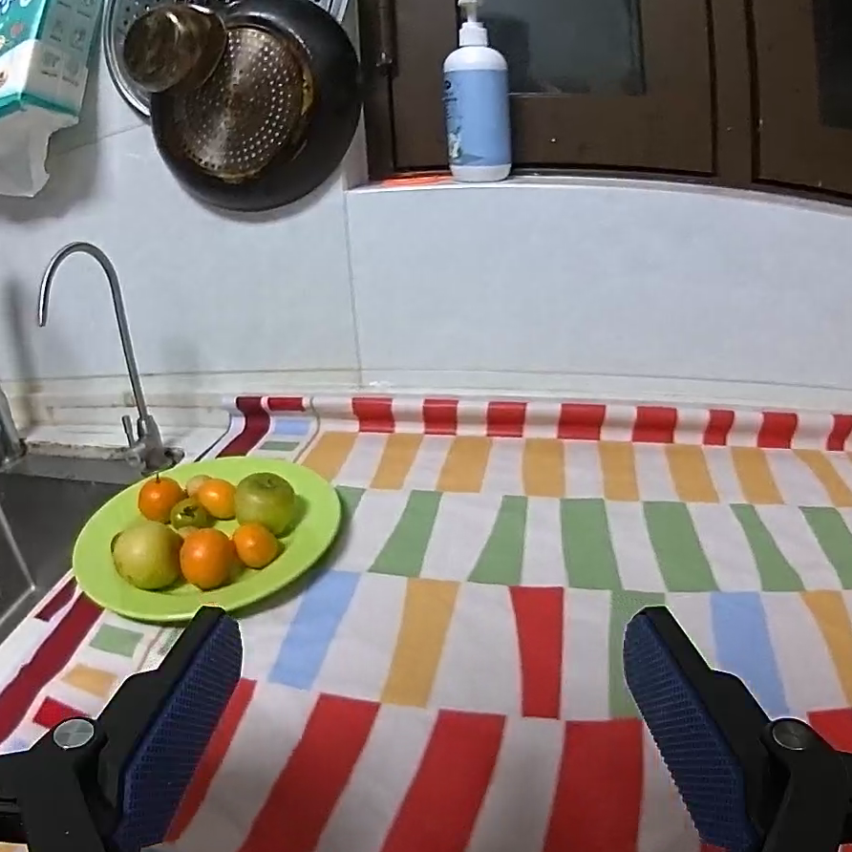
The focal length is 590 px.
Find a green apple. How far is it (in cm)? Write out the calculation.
Position in the image: (262, 500)
Endpoints: (234, 491), (296, 510)
Apparent size = sqrt((296 - 234)**2 + (510 - 491)**2) = 65 px
True size ~ 4.9 cm
Depth = focal length * true size / apparent size = 590 * 4.9 / 65 = 44.5 cm
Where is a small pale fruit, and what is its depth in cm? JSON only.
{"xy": [145, 552], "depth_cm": 36.6}
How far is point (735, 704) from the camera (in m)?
0.08
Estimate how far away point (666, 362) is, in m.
0.55
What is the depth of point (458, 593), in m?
0.38
